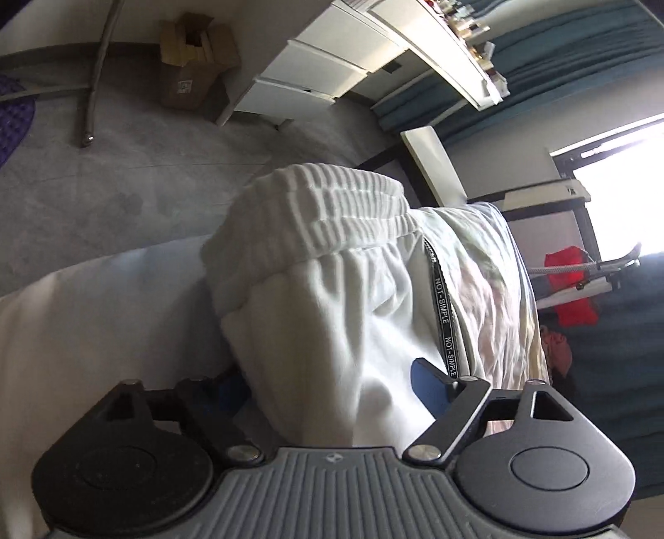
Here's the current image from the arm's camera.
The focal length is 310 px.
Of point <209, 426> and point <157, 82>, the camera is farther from point <157, 82>.
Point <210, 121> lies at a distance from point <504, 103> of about 1.477 metres.
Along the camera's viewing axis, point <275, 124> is 1.152 metres out.
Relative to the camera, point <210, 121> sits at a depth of 0.940 metres.
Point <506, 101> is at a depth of 1.259 metres.
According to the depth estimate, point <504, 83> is 1.154 metres from the camera.
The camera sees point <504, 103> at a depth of 1.272 metres.
